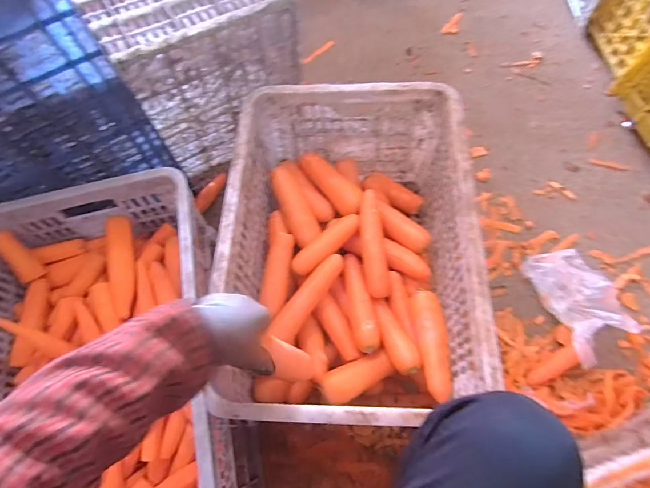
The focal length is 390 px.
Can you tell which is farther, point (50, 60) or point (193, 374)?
point (50, 60)

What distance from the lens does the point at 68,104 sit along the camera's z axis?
57.2 cm

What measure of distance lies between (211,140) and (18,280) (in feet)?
1.381

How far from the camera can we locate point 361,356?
62.8 centimetres

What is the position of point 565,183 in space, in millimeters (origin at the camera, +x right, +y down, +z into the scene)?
(539, -136, 865)

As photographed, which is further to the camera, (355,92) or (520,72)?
(520,72)

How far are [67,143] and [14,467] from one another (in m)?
0.548

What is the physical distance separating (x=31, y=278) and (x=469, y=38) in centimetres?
117.4

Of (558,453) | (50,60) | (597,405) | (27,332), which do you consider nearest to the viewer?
(558,453)

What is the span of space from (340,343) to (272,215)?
0.275 m

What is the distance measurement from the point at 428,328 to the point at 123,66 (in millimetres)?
628

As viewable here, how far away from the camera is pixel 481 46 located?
1059mm

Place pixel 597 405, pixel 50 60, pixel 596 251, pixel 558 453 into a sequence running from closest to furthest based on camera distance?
pixel 558 453 < pixel 50 60 < pixel 597 405 < pixel 596 251

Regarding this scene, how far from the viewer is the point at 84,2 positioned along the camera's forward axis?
63.6 centimetres

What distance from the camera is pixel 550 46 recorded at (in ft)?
3.445

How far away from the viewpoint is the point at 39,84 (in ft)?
1.720

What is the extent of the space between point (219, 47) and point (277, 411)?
591mm

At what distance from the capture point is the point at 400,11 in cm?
112.5

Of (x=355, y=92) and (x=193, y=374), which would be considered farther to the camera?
(x=355, y=92)

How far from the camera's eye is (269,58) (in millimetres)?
741

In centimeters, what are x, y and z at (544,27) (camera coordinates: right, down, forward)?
(61.0, -60.4, 107.5)

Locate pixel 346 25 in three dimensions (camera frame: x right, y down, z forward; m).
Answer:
(0.062, -0.632, 1.116)

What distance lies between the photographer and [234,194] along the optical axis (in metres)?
0.577
